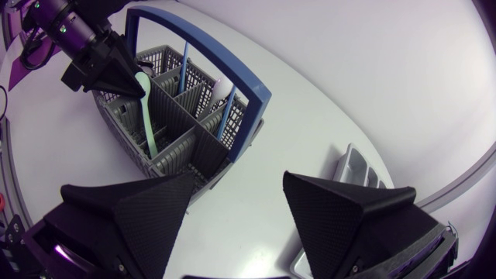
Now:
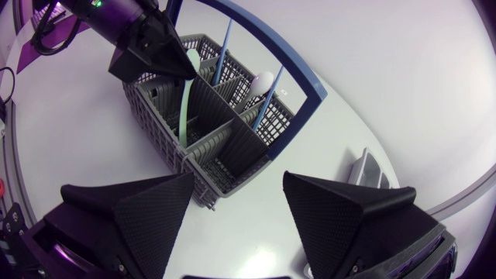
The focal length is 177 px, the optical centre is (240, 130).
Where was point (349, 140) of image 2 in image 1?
[333, 136]
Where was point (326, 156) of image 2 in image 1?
[309, 155]
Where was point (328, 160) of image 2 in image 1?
[312, 157]
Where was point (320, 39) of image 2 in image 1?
[300, 38]
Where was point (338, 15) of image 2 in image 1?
[316, 14]
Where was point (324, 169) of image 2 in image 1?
[309, 166]
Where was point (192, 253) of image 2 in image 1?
[178, 254]
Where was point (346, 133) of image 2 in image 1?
[330, 130]
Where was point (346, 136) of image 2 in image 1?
[330, 133]
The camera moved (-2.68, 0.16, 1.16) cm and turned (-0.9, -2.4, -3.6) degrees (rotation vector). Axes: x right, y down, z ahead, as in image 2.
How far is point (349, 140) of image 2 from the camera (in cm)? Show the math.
In image 1: (333, 136)
Lens distortion: too large to triangulate
Depth: about 46.9 cm
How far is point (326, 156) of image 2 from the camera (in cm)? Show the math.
In image 1: (309, 155)
Lens distortion: too large to triangulate
Depth: about 39.0 cm
